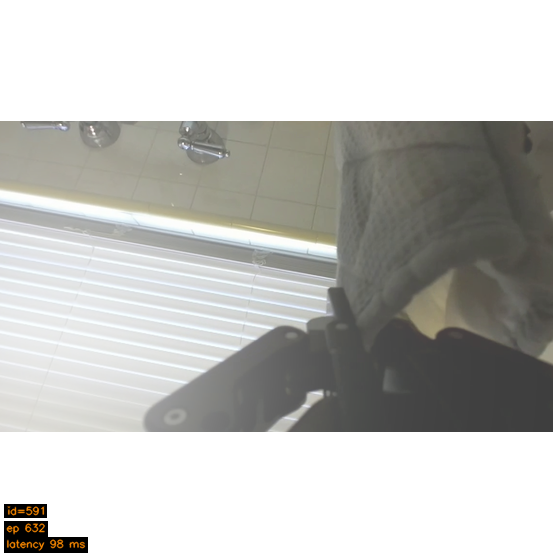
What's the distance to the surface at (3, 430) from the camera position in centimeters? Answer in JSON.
{"result_cm": 52.4}
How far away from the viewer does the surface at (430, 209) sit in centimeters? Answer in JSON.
{"result_cm": 12.3}
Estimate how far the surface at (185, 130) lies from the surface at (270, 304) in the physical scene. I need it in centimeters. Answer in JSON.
{"result_cm": 30.9}
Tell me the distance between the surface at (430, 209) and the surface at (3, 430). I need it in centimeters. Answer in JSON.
{"result_cm": 65.2}
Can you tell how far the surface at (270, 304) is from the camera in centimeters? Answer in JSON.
{"result_cm": 57.6}
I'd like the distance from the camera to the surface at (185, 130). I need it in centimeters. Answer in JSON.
{"result_cm": 56.8}
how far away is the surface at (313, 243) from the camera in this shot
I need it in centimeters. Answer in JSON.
{"result_cm": 59.8}
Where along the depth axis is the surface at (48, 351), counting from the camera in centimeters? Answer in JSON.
{"result_cm": 55.6}
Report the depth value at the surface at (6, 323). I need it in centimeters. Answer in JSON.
{"result_cm": 57.0}
